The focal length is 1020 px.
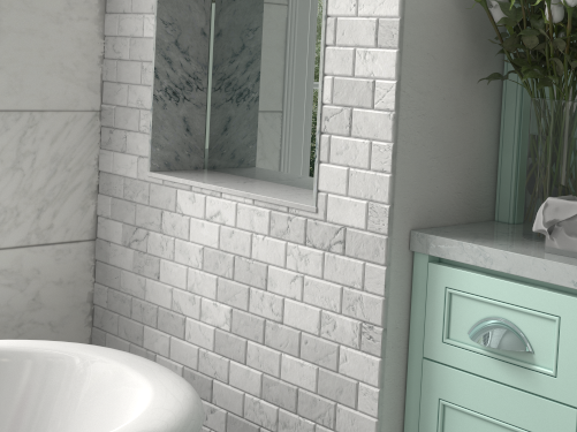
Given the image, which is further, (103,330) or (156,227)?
(103,330)

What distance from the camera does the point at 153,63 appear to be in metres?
2.85

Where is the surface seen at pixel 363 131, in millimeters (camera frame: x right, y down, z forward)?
(164, -184, 2232)

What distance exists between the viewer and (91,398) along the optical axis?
2.53 m

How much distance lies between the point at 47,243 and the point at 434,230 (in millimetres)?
1286

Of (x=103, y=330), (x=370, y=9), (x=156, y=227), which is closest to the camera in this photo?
(x=370, y=9)

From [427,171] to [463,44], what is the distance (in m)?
0.30

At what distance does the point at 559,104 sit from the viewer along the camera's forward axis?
2103 mm

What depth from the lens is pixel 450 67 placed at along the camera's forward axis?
2252mm

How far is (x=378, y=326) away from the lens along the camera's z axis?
224cm

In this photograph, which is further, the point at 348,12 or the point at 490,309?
the point at 348,12

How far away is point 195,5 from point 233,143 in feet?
1.34

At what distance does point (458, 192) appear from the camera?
2.33 meters

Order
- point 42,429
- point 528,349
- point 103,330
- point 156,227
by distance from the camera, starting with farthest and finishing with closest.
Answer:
point 103,330 → point 156,227 → point 42,429 → point 528,349

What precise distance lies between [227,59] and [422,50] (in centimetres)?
85

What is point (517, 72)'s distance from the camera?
7.10 ft

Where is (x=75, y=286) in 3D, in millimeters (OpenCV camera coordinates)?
(-623, 202, 3121)

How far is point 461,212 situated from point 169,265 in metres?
0.88

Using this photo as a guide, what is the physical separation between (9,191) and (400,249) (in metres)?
1.25

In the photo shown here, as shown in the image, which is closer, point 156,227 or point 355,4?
point 355,4

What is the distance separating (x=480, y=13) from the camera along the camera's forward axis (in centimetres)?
229

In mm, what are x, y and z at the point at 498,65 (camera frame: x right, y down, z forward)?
(494, -354, 2359)

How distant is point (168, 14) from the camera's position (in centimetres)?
284
